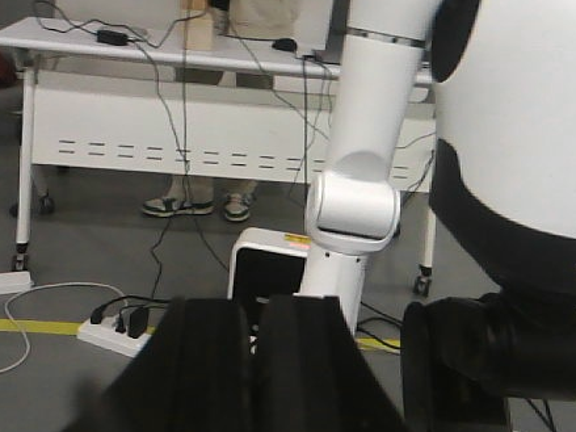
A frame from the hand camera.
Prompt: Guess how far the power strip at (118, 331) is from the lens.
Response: ~1.88 m

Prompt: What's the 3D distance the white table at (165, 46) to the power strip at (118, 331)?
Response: ~0.88 m

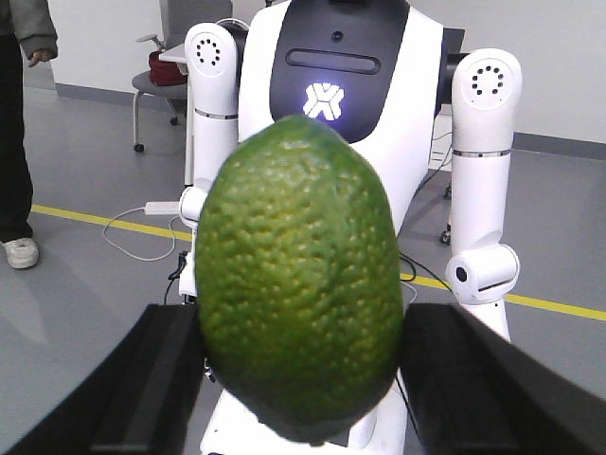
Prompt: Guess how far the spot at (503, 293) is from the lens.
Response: ~0.75 m

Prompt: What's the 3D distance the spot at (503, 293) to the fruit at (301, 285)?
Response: ~0.73 m

